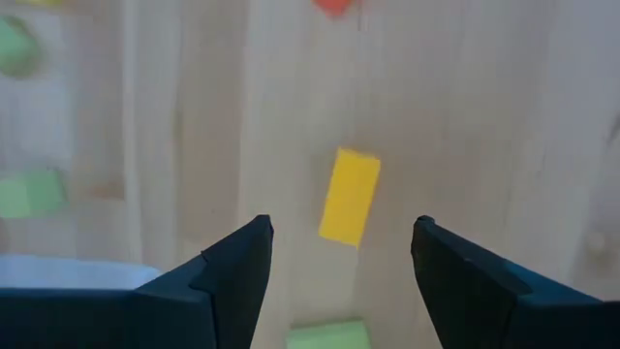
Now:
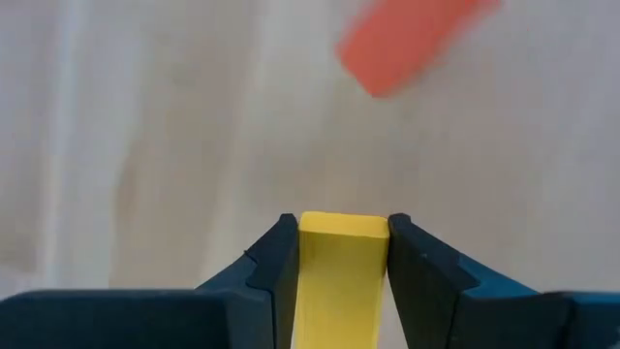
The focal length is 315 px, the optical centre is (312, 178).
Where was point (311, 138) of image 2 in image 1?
[285, 46]
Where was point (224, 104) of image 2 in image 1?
[221, 37]
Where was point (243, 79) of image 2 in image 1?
[231, 16]
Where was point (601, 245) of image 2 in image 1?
[511, 73]
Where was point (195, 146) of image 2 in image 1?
[207, 73]
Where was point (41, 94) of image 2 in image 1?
[98, 63]
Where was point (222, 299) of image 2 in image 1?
on the gripper
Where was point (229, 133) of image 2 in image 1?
[228, 57]
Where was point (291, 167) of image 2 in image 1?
[276, 71]
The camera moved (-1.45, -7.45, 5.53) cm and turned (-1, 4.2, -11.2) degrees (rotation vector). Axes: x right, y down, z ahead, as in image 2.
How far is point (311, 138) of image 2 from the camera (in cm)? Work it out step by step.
Same point in image 1: (285, 46)
Lens distortion: small
Without the rotation = (285, 46) rotated by (1, -4.2, 11.2) degrees = (289, 34)
Shift in y = 34 - 138 = -104 px
Pixels from centre = 34 - 178 = -144 px
Depth = (focal length * move down - pixels from centre * move ahead) / shift = (315 * (-7.45) - (-144) * 5.53) / (-104) = (-2346.75 - (-796.32)) / (-104) = -1550.43 / (-104) = 14.9 cm
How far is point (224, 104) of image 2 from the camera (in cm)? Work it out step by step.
Same point in image 1: (221, 37)
Lens distortion: small
Without the rotation = (221, 37) rotated by (1, -4.2, 11.2) degrees = (226, 10)
Shift in y = 10 - 104 = -94 px
Pixels from centre = 10 - 178 = -168 px
Depth = (focal length * move down - pixels from centre * move ahead) / shift = (315 * (-7.45) - (-168) * 5.53) / (-94) = (-2346.75 - (-929.04)) / (-94) = -1417.71 / (-94) = 15.1 cm
